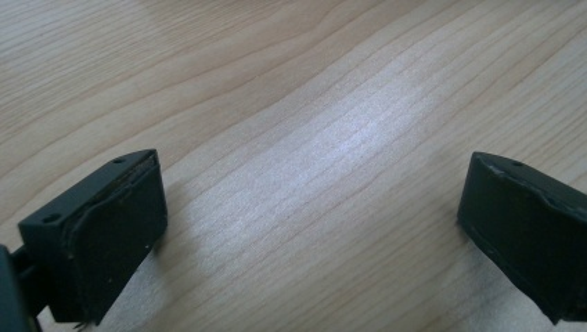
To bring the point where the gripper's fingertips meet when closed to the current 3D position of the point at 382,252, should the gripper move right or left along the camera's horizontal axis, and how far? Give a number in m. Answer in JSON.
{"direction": "right", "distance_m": 0.019}

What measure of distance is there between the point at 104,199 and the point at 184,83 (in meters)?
0.068

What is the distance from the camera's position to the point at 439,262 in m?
0.097

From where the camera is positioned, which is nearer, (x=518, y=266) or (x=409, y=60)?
(x=518, y=266)

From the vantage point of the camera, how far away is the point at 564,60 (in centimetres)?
13.0

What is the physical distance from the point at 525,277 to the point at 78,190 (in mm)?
101

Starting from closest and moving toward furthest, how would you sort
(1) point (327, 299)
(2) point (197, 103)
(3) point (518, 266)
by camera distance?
(3) point (518, 266), (1) point (327, 299), (2) point (197, 103)

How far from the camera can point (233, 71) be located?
12.1cm

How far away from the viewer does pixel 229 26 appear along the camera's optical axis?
129 mm

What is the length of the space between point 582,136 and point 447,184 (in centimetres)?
6.1

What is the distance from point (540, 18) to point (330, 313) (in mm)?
160

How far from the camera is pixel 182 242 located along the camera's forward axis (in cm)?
9.7

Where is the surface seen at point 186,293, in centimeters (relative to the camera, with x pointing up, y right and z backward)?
(-3.9, -3.3, -9.1)

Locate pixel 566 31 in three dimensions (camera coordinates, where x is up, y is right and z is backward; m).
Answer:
(0.062, 0.124, -0.136)

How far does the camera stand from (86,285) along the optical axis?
0.190ft

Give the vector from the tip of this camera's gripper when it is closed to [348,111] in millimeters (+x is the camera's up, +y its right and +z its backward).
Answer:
(23, 11, -5)

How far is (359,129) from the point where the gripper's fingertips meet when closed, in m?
0.022

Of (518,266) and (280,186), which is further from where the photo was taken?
(280,186)

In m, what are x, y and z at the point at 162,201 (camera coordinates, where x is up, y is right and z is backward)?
(-0.010, -0.038, -0.086)

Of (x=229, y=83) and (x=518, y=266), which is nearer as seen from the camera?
(x=518, y=266)

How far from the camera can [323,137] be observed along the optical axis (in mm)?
112

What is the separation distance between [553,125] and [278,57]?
0.369 ft

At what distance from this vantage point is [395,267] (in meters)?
0.096

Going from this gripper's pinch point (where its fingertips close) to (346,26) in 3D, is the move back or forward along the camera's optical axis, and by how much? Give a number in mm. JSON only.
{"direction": "forward", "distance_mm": 20}

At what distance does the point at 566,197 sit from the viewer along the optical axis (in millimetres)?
62

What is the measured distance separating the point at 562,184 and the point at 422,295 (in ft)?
0.161

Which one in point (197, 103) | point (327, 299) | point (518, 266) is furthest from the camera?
point (197, 103)
